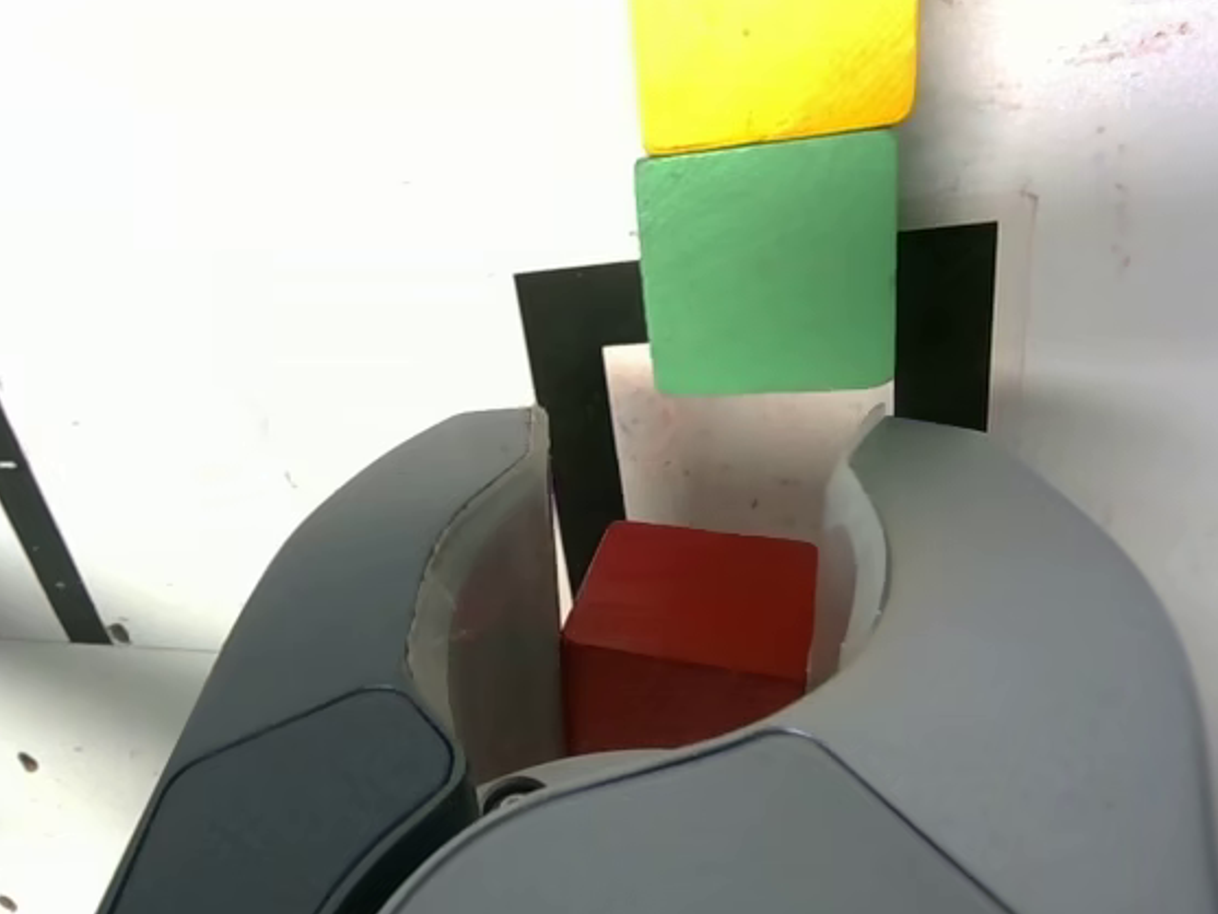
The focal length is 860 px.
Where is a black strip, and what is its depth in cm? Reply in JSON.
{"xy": [75, 602], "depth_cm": 28.8}
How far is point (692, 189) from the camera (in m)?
0.14
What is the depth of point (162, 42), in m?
0.19
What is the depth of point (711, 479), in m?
0.20
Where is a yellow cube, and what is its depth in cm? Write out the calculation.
Pixel: (751, 55)
Endpoints: (637, 62), (915, 62)
Apparent span = 915 - 637 = 278 px
True span: about 4.0 cm
Depth = focal length * true span / apparent span = 860 * 4.0 / 278 = 12.4 cm
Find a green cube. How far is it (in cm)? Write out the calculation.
Pixel: (768, 241)
Endpoints: (641, 273), (894, 258)
Apparent span = sqrt((894 - 641)^2 + (273 - 258)^2) = 253 px
True span: about 4.0 cm
Depth = focal length * true span / apparent span = 860 * 4.0 / 253 = 13.6 cm
